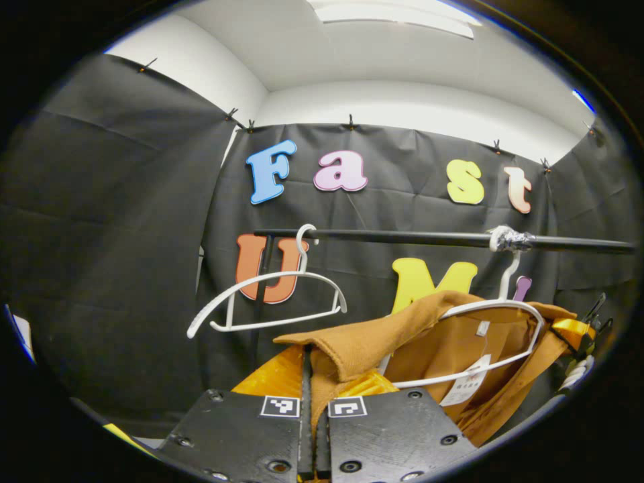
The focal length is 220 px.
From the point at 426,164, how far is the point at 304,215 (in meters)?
0.569

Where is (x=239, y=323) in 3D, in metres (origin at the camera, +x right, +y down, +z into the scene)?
(-0.336, 0.379, 0.776)

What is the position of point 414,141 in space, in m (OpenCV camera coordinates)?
(0.417, -0.510, 0.798)

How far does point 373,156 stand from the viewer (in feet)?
2.700

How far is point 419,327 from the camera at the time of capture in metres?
0.155

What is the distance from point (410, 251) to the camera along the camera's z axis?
2.346 ft

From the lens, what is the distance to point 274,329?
751 millimetres

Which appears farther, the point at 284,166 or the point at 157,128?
the point at 284,166

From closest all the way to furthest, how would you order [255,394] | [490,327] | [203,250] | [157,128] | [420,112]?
[255,394] → [490,327] → [157,128] → [203,250] → [420,112]

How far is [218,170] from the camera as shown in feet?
2.789

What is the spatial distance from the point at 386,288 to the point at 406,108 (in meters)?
1.601

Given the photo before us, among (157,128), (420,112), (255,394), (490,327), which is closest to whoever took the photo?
(255,394)

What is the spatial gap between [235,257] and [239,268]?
5.8cm

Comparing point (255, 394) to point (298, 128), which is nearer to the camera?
point (255, 394)

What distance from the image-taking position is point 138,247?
53.5cm

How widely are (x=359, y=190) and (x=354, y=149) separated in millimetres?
233

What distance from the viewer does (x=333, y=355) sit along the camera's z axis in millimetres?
99

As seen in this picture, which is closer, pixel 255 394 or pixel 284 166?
pixel 255 394

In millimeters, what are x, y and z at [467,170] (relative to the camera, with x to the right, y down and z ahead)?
(630, -350, 727)

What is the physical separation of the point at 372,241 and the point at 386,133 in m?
0.827

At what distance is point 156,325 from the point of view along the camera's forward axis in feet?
1.873

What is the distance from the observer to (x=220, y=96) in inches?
45.64

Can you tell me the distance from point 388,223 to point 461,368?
0.649 meters
